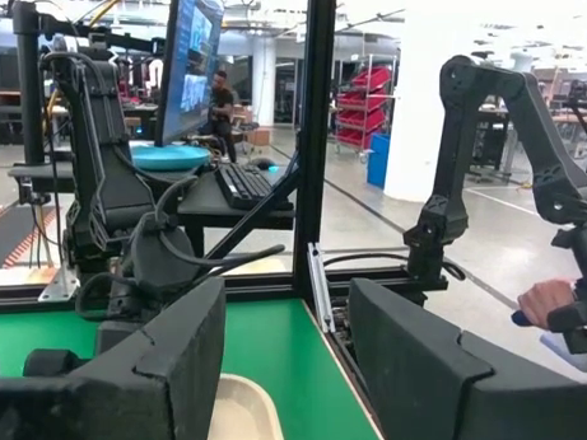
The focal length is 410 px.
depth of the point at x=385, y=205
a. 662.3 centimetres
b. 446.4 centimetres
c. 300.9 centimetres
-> b.
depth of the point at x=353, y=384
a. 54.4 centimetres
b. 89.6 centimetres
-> a.
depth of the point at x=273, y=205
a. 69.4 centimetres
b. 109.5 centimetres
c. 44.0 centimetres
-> a.
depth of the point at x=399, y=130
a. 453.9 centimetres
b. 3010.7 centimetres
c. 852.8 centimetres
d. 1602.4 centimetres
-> a.
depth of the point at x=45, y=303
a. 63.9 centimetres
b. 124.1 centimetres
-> a.
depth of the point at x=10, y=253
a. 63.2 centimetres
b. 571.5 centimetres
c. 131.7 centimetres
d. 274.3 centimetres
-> d.
